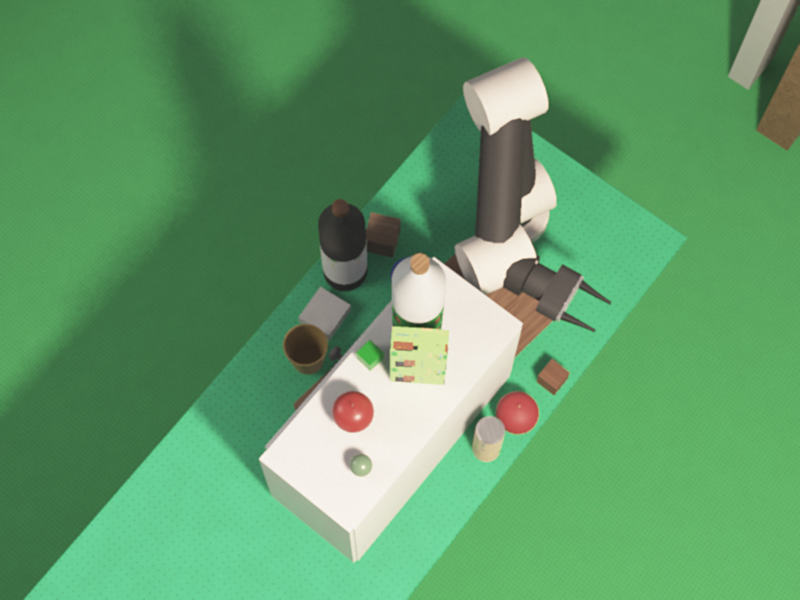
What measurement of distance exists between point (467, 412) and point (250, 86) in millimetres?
1403

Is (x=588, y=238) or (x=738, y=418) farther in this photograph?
(x=738, y=418)

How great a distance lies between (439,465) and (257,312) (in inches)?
35.84

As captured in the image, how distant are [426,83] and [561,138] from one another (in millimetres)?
374

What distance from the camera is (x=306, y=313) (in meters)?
2.864

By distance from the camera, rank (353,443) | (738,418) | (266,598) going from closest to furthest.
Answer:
(353,443) < (266,598) < (738,418)

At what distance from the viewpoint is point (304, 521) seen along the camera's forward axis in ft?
8.957

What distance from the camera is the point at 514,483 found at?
340.1 centimetres

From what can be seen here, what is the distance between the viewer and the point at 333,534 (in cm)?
260.8

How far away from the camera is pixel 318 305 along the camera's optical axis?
9.416ft

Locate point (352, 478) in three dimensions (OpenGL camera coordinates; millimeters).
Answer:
(-81, -303, -2495)

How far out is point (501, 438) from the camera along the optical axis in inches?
105.21

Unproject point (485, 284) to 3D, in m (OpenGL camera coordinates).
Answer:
(0.156, 0.028, -2.679)

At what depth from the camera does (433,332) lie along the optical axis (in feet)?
7.876

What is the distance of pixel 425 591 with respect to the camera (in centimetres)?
331.2

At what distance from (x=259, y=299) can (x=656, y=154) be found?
106.0 cm

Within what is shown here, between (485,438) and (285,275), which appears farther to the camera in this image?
(285,275)

